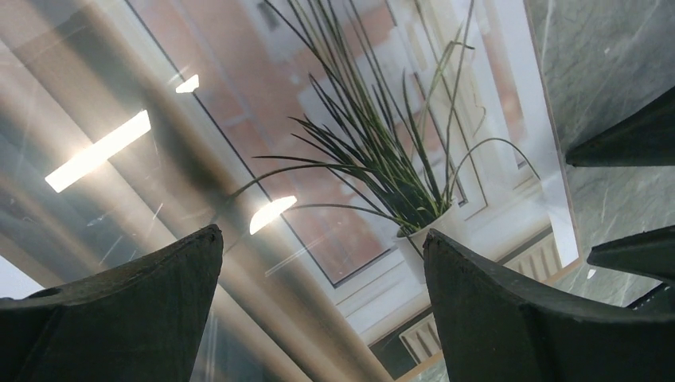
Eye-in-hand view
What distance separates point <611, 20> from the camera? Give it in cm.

20.4

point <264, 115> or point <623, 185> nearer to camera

point <264, 115>

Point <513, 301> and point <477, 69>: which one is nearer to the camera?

point <513, 301>

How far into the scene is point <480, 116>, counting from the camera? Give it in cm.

19.7

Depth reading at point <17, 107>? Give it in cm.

13.7

